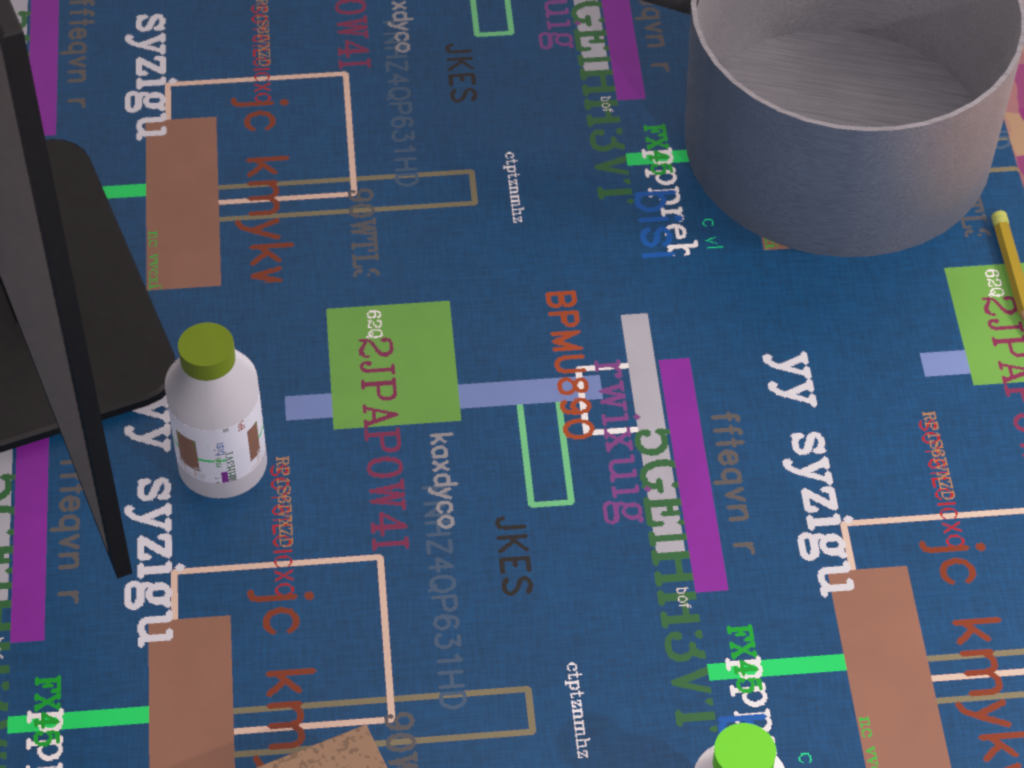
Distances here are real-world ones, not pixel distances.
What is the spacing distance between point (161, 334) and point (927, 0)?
0.531 metres

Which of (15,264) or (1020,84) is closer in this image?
(15,264)

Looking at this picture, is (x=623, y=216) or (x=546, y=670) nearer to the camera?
(x=546, y=670)

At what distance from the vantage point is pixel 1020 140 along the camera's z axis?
2.836 meters

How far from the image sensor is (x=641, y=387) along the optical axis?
1509 millimetres

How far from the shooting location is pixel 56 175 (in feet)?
5.229

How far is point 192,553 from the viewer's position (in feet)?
4.710

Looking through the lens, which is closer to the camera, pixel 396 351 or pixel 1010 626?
pixel 1010 626

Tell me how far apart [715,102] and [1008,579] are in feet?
1.091

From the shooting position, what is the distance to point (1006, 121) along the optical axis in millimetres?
2854

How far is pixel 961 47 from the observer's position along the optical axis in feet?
5.369

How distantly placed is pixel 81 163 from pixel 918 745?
0.630 meters

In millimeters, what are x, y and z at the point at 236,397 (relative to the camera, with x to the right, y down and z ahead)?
(-150, 7, 1400)

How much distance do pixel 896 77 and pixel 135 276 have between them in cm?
50.4

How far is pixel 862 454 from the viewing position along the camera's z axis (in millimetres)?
1480

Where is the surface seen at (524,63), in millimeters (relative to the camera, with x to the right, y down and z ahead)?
(8, -208, 1669)

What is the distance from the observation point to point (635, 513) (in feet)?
4.770
